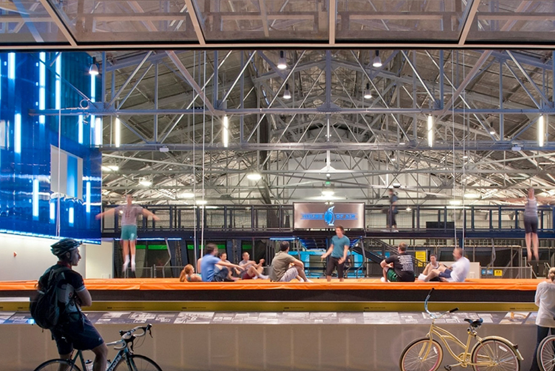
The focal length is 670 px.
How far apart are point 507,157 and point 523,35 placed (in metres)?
37.4

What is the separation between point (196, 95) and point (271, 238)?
9.34 metres

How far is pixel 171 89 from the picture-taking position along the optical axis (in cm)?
3174

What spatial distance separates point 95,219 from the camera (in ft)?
87.8

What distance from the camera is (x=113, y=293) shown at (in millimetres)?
11364

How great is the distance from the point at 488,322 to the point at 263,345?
11.4 feet

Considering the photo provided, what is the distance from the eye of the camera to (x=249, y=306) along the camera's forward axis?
10.6m

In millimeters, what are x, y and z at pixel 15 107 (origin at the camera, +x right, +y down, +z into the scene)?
(-7488, -2233, 19587)

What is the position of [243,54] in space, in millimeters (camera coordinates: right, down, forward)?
(-1174, -4604, 23742)

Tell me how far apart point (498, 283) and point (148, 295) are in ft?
20.6

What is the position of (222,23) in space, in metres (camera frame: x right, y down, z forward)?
(-0.51, -1.51, 6.31)

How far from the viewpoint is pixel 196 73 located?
102 ft

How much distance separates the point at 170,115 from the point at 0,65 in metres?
18.2

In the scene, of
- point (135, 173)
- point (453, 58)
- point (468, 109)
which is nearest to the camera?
point (468, 109)

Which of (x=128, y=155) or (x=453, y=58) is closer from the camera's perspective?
(x=453, y=58)

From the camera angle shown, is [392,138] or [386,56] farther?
[392,138]

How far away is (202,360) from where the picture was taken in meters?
10.2

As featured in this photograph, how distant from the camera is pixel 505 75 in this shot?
2810 cm

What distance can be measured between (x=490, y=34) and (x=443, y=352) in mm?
5410

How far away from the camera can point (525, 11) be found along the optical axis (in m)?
6.02

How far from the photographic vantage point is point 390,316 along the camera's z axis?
10.4 m

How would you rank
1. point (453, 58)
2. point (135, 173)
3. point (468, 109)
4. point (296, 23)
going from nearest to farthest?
point (296, 23) < point (468, 109) < point (453, 58) < point (135, 173)

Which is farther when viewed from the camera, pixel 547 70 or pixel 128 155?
pixel 128 155
